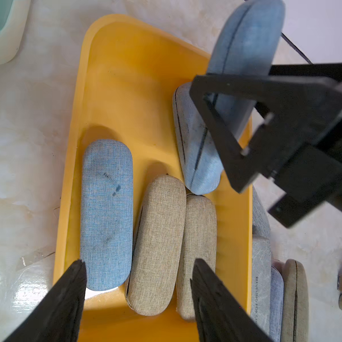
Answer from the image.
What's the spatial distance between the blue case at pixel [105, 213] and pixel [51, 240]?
71 mm
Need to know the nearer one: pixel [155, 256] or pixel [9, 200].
pixel [9, 200]
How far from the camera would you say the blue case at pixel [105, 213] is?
199 mm
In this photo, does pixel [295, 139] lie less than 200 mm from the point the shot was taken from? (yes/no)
yes
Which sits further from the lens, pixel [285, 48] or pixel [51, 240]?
pixel [285, 48]
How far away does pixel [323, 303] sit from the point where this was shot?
554 mm
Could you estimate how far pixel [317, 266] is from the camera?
545 mm
